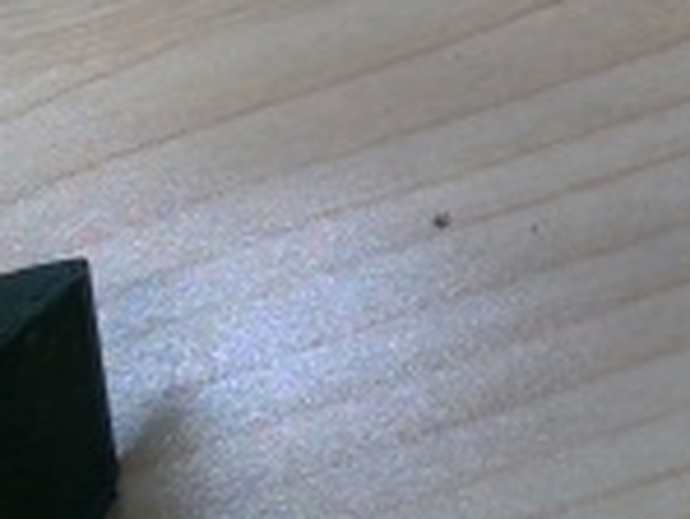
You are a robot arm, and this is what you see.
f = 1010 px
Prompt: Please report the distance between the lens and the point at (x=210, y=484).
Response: The z-distance from the camera to the point at (x=210, y=484) is 12.5 cm.

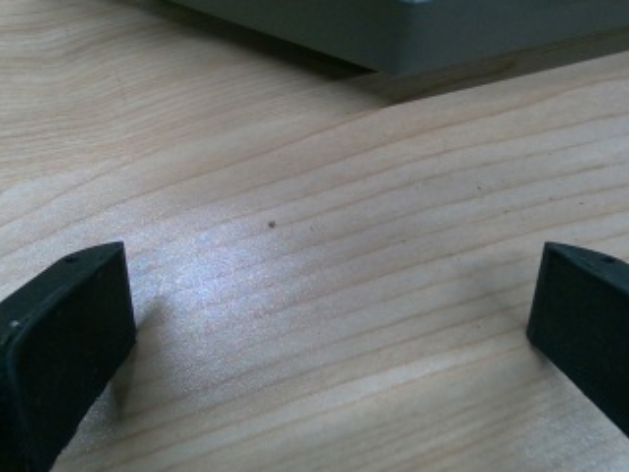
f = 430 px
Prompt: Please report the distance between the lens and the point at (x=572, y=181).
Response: The z-distance from the camera to the point at (x=572, y=181) is 16.1 cm.

